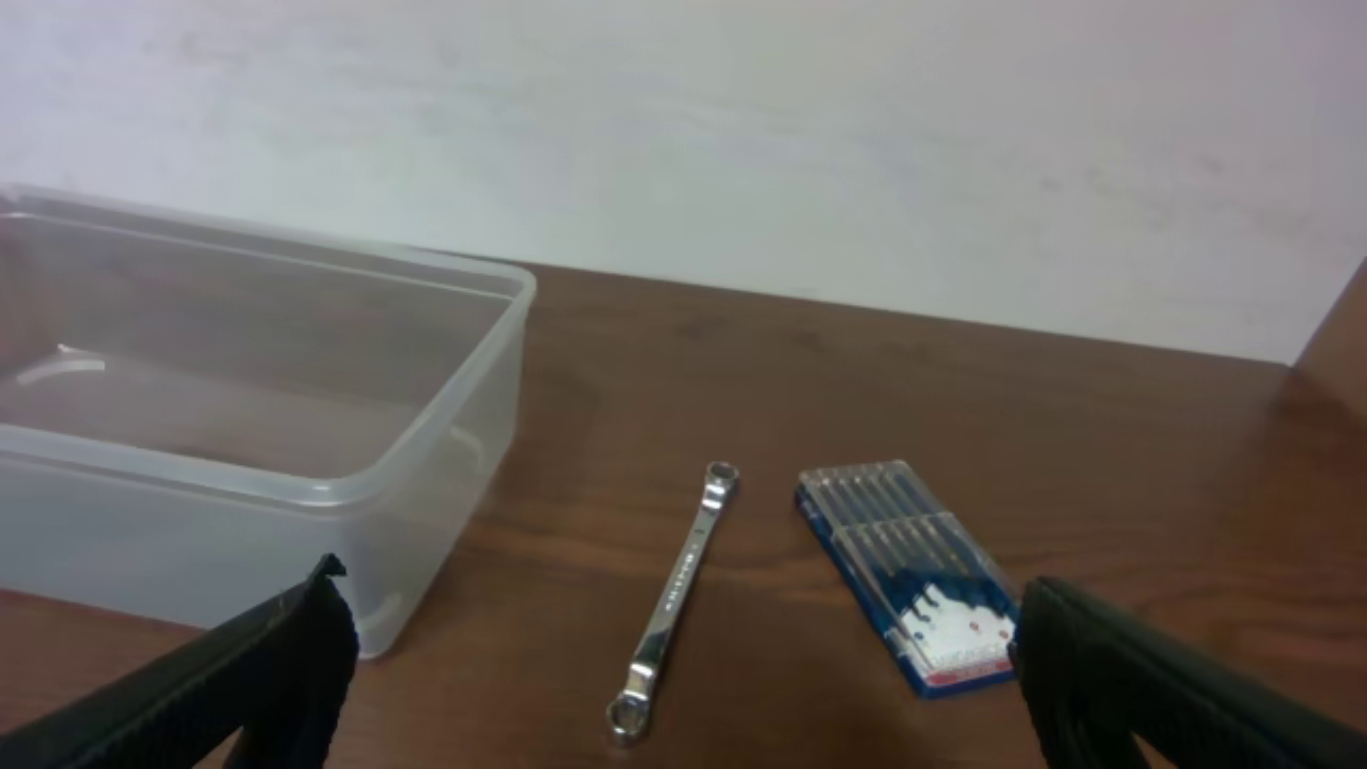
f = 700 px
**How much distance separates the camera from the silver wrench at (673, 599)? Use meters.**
~0.313 meters

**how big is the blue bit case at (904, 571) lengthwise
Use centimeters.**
~13.4 centimeters

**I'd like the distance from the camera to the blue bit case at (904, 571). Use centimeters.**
~33.5 centimeters

